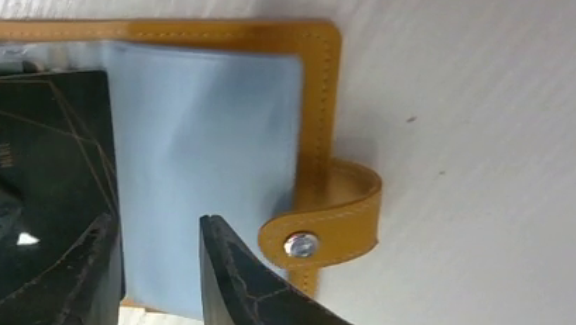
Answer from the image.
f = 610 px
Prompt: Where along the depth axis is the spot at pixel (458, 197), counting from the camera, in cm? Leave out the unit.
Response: 20.0

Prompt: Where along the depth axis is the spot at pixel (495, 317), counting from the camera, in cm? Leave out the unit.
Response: 22.4

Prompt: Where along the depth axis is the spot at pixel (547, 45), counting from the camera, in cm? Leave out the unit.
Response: 17.9

